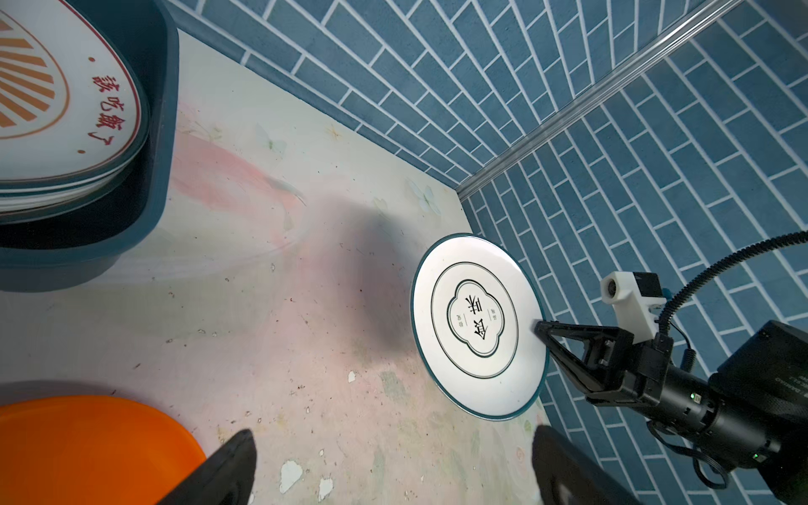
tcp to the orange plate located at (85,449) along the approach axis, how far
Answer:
1.5 inches.
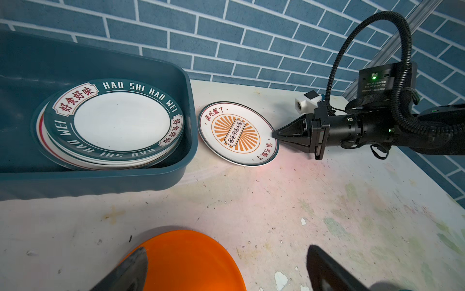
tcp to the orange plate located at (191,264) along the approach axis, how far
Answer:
2.3 inches.
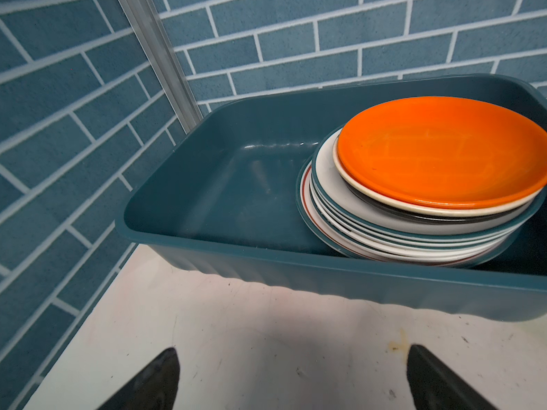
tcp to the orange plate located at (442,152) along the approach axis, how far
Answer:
5.5 inches.
